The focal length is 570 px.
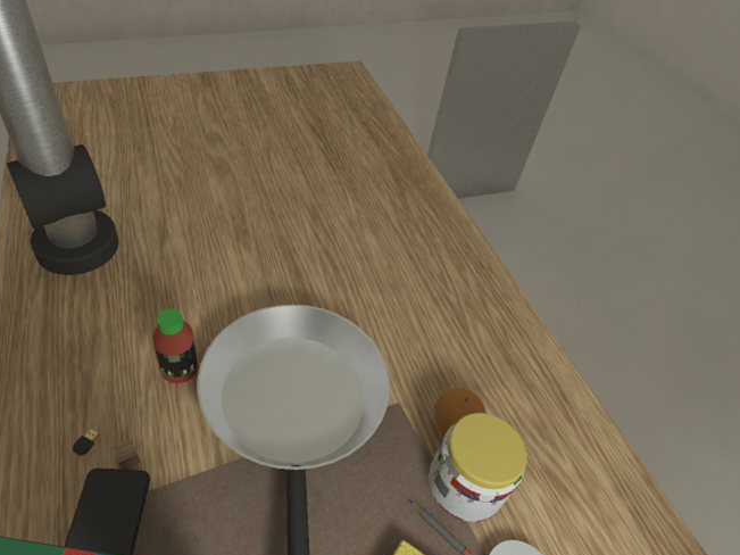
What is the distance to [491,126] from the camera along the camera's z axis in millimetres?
2193

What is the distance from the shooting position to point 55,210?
74.7 cm

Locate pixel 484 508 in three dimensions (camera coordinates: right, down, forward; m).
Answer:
(0.123, 0.251, 0.628)

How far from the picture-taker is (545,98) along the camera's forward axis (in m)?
2.184

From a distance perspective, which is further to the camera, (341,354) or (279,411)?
(341,354)

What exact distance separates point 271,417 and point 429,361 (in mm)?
240

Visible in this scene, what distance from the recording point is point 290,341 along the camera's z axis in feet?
2.594

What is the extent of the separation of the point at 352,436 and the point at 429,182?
1.860 ft

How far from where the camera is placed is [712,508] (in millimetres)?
1620

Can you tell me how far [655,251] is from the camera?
2349 mm

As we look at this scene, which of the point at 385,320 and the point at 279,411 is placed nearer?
the point at 279,411

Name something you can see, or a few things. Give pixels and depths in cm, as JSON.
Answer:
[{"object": "cube", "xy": [126, 454], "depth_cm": 63.0}, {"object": "jar", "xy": [477, 466], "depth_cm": 60.0}, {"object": "USB stick", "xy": [85, 442], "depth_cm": 64.5}, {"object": "bottle", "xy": [175, 347], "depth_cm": 67.4}]

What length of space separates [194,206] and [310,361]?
382 mm

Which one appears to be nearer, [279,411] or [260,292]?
[279,411]

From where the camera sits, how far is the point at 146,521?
60.2cm

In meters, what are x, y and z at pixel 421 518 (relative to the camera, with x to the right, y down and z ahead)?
(0.057, 0.275, 0.654)

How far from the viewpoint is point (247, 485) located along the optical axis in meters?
0.647

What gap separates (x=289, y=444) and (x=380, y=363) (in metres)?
0.155
